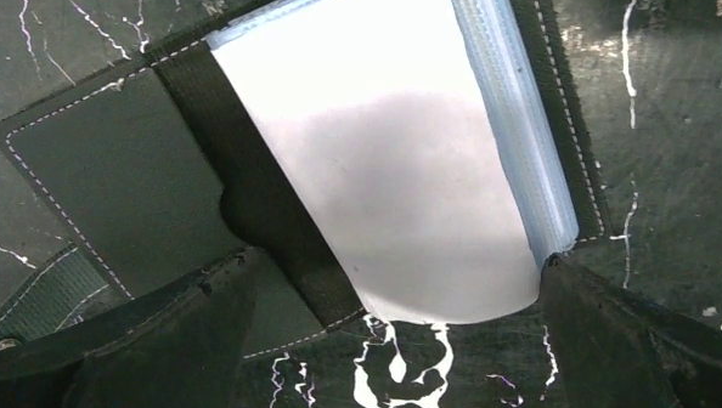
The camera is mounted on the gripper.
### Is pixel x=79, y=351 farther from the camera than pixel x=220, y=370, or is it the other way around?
pixel x=220, y=370

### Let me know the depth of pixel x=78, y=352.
around 8.1 centimeters

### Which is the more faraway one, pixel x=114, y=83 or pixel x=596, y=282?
pixel x=114, y=83

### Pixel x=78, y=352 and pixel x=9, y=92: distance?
around 11.1 centimeters

